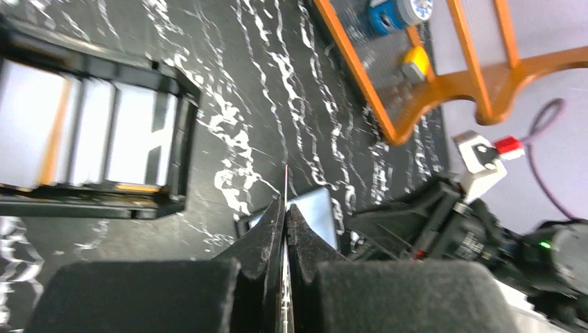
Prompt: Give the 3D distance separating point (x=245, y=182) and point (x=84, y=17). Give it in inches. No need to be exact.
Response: Approx. 9 inches

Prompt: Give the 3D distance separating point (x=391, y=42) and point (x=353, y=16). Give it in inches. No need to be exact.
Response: Approx. 4 inches

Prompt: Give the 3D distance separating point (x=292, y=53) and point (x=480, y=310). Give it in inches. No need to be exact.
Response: Approx. 16 inches

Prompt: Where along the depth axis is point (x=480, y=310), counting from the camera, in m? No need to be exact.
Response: Approx. 0.03 metres

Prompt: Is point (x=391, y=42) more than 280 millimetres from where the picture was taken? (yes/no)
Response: Yes

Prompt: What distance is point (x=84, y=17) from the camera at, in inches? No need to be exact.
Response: Approx. 10 inches

